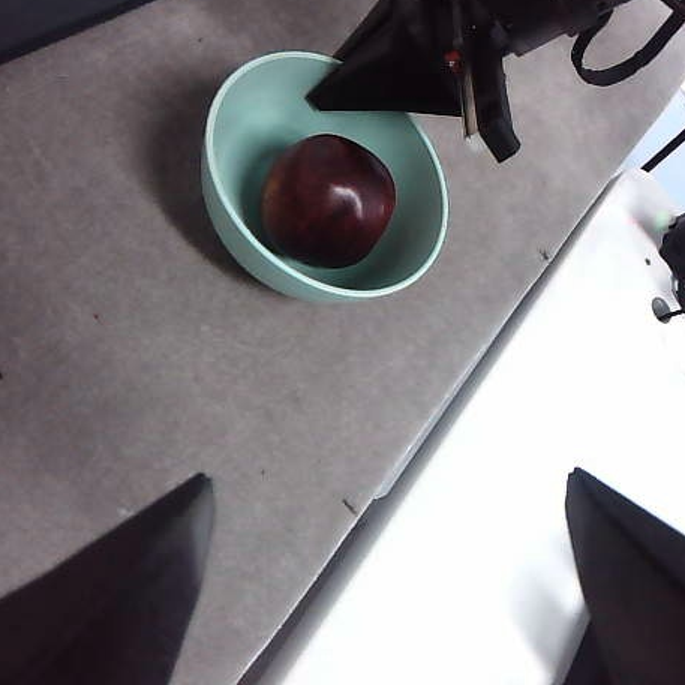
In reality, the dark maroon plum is 57 mm wide.
